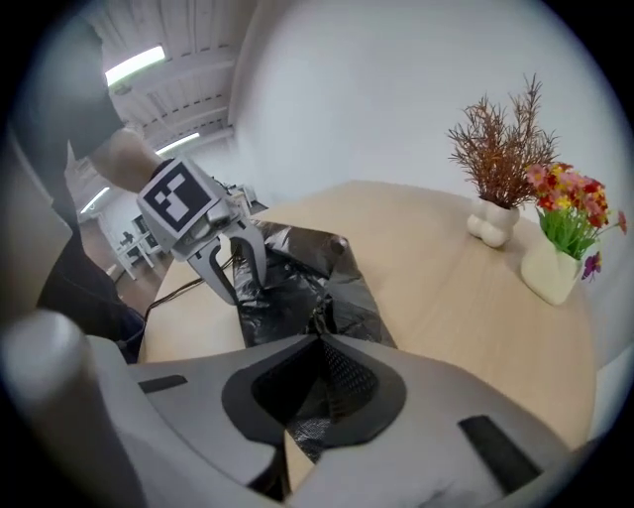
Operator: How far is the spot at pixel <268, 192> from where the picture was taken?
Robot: 2.670 m
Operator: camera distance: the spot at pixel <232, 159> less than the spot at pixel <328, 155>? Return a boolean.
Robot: False
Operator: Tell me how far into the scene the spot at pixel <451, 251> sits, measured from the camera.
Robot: 0.222 m
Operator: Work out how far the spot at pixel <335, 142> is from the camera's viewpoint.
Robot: 0.887 m
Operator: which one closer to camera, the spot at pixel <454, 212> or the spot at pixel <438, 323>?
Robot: The spot at pixel <438, 323>
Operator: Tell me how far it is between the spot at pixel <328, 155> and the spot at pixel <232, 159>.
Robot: 4.394 m
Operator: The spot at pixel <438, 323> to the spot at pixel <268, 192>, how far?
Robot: 3.036 m
